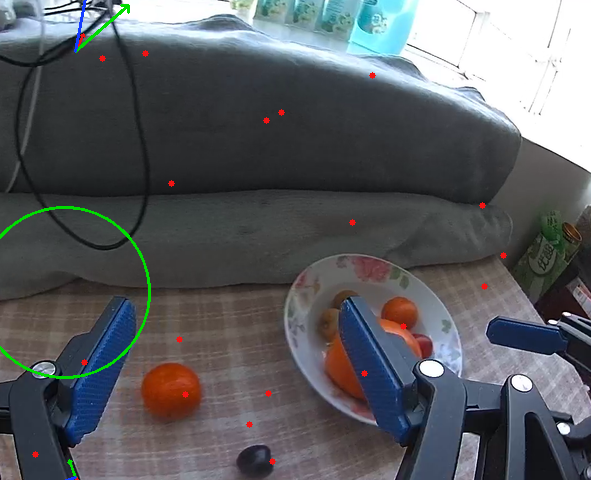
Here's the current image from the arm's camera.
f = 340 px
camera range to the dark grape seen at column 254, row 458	187 mm
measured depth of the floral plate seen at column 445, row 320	317 mm
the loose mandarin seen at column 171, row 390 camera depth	192 mm
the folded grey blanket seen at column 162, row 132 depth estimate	238 mm
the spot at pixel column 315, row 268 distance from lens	314 mm
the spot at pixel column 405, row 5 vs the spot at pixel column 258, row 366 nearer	the spot at pixel column 258, row 366
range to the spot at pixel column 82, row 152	220 mm
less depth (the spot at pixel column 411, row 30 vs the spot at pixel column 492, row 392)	the spot at pixel column 492, row 392
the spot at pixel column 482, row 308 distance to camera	400 mm
